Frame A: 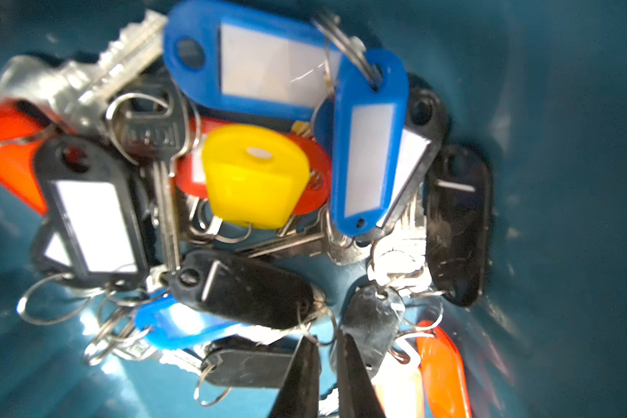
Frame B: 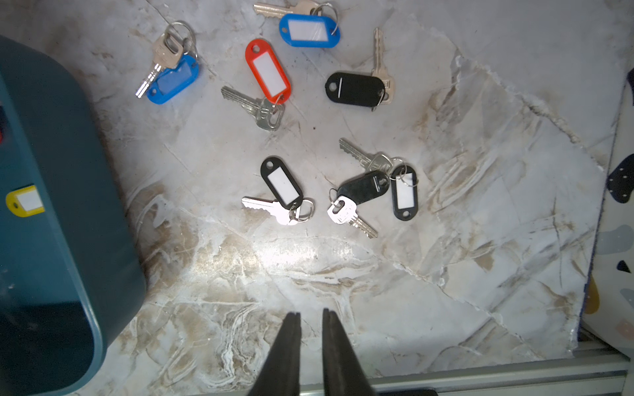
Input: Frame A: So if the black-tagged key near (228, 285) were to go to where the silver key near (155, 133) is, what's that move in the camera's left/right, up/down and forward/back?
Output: 1.5 cm left, 4.3 cm up, 1.3 cm back
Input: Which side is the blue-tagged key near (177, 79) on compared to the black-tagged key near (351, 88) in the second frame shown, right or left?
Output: left
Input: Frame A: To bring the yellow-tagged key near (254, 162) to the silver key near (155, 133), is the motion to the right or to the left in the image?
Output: left
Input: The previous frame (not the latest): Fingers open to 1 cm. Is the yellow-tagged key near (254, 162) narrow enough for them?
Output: no
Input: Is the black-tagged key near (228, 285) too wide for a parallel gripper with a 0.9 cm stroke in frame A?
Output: yes
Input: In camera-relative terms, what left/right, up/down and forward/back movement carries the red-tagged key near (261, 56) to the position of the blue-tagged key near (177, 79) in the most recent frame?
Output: 6.6 cm left, 1.6 cm down, 0.0 cm forward
